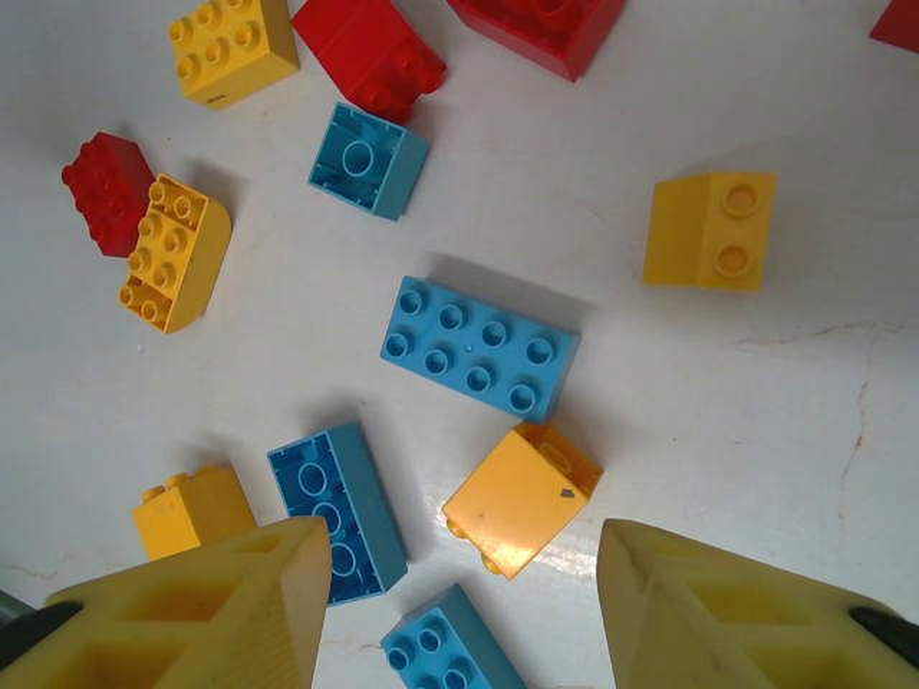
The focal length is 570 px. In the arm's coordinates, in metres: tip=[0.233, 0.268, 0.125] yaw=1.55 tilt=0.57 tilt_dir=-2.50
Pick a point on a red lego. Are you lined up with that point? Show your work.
Red lego: at (560, 35)
Going straight down, the gripper lands at: (581, 433)
Error right in the image ~ -0.004 m
Error up in the image ~ 0.128 m
Image right, in the arm's axes = (cos(yaw), sin(yaw)) = (cos(1.55), sin(1.55)) = (0.021, 1.000)
Image up, in the arm's axes = (-sin(yaw), cos(yaw)) = (-1.000, 0.021)
Move = error right * image right + error up * image up = -0.004 * (0.021, 1.000) + 0.128 * (-1.000, 0.021) = (-0.128, -0.001) m
New position = tip + move = (0.233, 0.268) + (-0.128, -0.001) = (0.105, 0.267) m
Distance to move = sqrt((-0.128)**2 + (-0.001)**2) = 0.128 m
Lined up (within 0.02 m)? 0.128 >= 0.02, so no
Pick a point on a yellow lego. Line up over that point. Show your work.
Yellow lego: at (534, 481)
Going straight down, the gripper lands at: (581, 433)
Error right in the image ~ -0.009 m
Error up in the image ~ -0.010 m
Image right, in the arm's axes = (cos(yaw), sin(yaw)) = (cos(1.55), sin(1.55)) = (0.021, 1.000)
Image up, in the arm's axes = (-sin(yaw), cos(yaw)) = (-1.000, 0.021)
Move = error right * image right + error up * image up = -0.009 * (0.021, 1.000) + (-0.010) * (-1.000, 0.021) = (0.010, -0.009) m
New position = tip + move = (0.233, 0.268) + (0.010, -0.009) = (0.243, 0.259) m
Distance to move = sqrt(0.010**2 + (-0.009)**2) = 0.013 m
Lined up already (within 0.02 m)? 0.013 < 0.02, so yes
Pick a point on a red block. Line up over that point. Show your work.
Red block: at (109, 178)
Going straight down, the gripper lands at: (581, 433)
Error right in the image ~ -0.205 m
Error up in the image ~ 0.104 m
Image right, in the arm's axes = (cos(yaw), sin(yaw)) = (cos(1.55), sin(1.55)) = (0.021, 1.000)
Image up, in the arm's axes = (-sin(yaw), cos(yaw)) = (-1.000, 0.021)
Move = error right * image right + error up * image up = -0.205 * (0.021, 1.000) + 0.104 * (-1.000, 0.021) = (-0.108, -0.203) m
New position = tip + move = (0.233, 0.268) + (-0.108, -0.203) = (0.125, 0.065) m
Distance to move = sqrt((-0.108)**2 + (-0.203)**2) = 0.230 m
Lined up already (within 0.02 m)? 0.230 >= 0.02, so no
